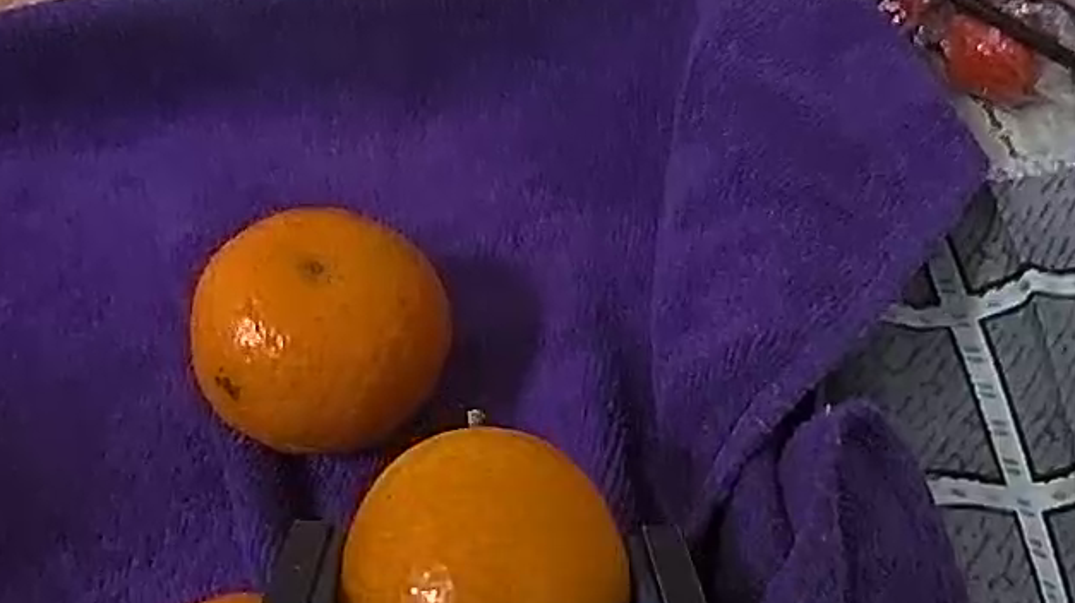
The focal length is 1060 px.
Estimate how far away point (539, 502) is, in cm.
10.7
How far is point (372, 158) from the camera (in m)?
0.22
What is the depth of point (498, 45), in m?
0.22
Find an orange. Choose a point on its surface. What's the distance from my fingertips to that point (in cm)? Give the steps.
Where the fingertips would meet: pixel (493, 579), depth ~ 12.9 cm
Orange: pixel (316, 316), depth ~ 15.9 cm
Ahead = object depth - fingertip depth = 15.9 - 12.9 = 3.0 cm
Right of the fingertips ~ -2.7 cm
Down from the fingertips ~ -3.2 cm
Total distance = sqrt(ahead**2 + right**2 + down**2) = sqrt(3.0**2 + (-2.7)**2 + (-3.2)**2) = 5.2 cm
